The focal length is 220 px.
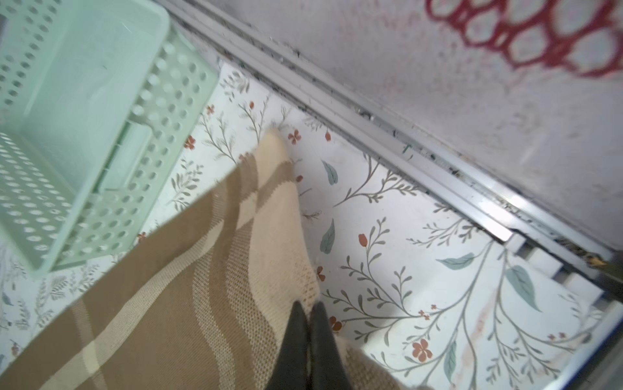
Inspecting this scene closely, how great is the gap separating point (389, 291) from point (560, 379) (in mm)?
127

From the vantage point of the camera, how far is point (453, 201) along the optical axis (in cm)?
20.4

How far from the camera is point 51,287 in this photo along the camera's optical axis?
30.9 cm

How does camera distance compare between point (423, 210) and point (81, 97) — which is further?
point (81, 97)

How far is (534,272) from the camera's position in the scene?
16.9 cm

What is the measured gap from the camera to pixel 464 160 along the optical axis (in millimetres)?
231

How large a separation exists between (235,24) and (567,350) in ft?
1.567

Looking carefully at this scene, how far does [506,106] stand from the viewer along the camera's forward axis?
14.5 cm

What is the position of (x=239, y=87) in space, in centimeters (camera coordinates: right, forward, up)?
(-8.1, 25.3, 11.3)

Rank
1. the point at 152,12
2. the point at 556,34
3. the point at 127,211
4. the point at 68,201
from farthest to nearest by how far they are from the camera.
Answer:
the point at 68,201, the point at 127,211, the point at 152,12, the point at 556,34

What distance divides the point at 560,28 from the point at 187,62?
26.3 cm

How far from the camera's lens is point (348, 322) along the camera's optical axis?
0.201 m

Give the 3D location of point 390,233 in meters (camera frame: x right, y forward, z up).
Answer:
(0.074, 0.198, -0.036)

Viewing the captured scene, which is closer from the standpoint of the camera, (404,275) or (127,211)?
(404,275)

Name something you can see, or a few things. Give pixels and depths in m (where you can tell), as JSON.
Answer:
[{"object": "scarf", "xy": [168, 287]}, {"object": "basket", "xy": [168, 135], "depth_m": 0.238}]

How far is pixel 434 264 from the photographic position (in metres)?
0.187

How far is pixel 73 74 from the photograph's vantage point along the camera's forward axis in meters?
0.334

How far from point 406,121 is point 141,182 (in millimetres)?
302
